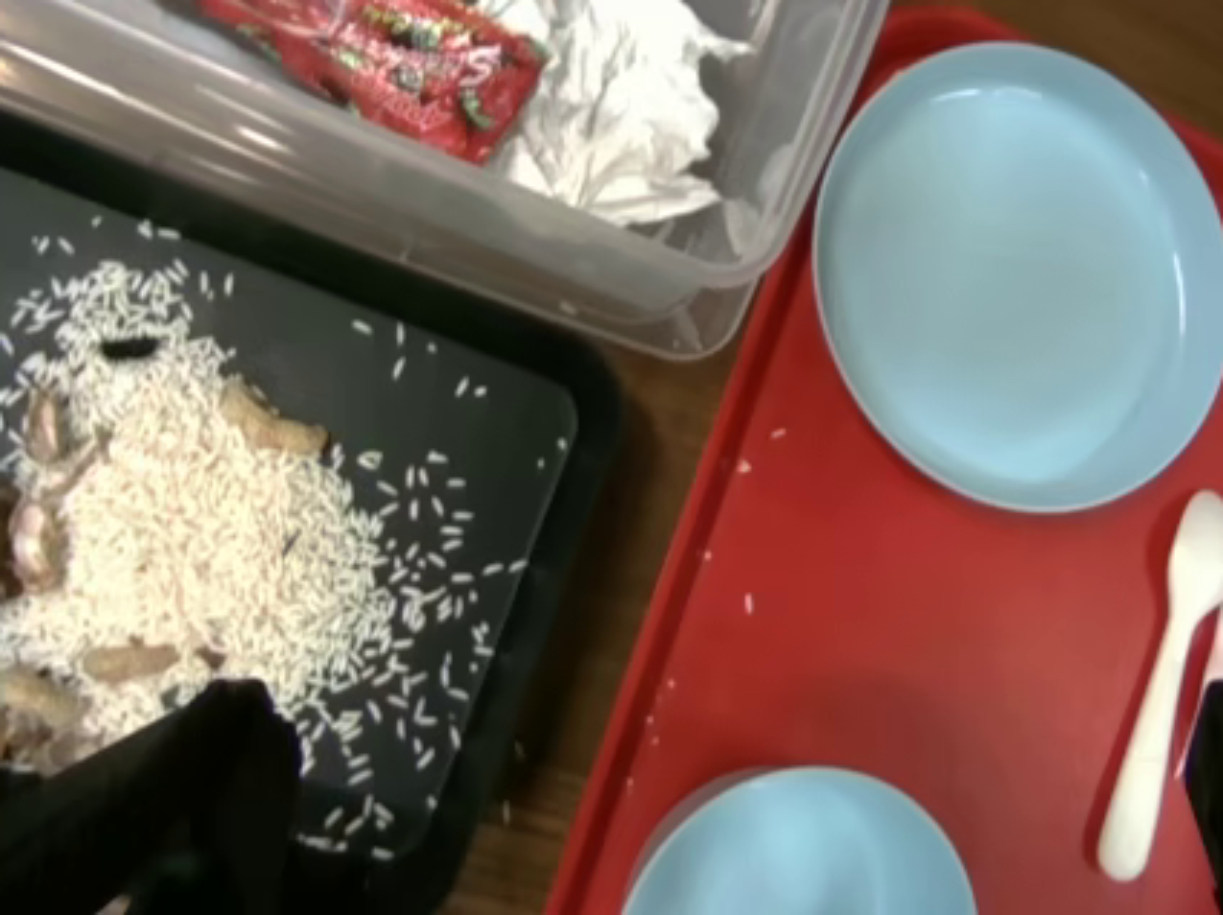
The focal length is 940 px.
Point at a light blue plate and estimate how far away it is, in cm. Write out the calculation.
Pixel: (1020, 251)
Edges: (990, 43), (1057, 510)
Size in pixels = √((1057 - 990)² + (510 - 43)²) = 472 px
Physical size ≈ 18.9 cm
Distance from the camera = focal length · physical size / size in pixels = 940 · 18.9 / 472 = 37.6 cm
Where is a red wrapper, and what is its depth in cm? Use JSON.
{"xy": [387, 47], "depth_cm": 30.2}
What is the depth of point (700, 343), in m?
0.337
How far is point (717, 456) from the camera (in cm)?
32.8
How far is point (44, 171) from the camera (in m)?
0.283
